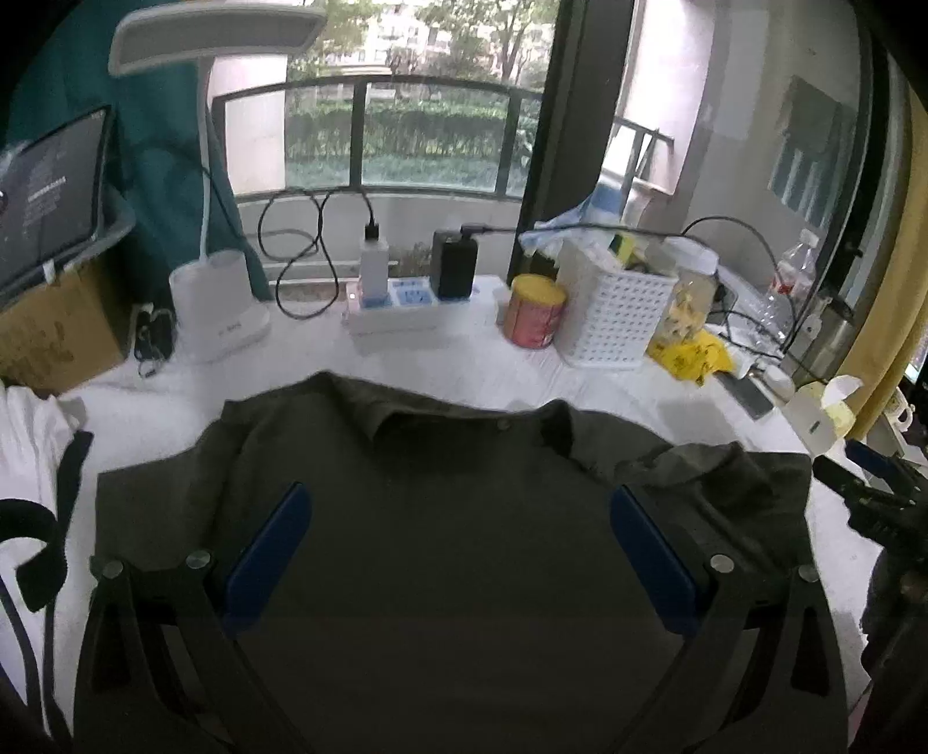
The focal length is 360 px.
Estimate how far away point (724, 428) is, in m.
0.307
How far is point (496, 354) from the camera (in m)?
0.357
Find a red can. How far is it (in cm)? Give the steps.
Location: (535, 319)
Edges: (526, 348), (542, 276)
Size in the image = √((542 − 526)² + (348 − 276)²) = 74 px
Actual size ≈ 7.8 cm
Distance = focal length × actual size / size in the image = 360 × 7.8 / 74 = 37.9 cm
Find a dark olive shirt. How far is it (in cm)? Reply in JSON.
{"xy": [452, 522], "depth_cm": 21.5}
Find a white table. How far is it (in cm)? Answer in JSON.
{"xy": [440, 360], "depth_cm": 33.7}
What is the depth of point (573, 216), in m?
0.332
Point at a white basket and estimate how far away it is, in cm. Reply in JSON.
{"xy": [615, 313], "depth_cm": 31.0}
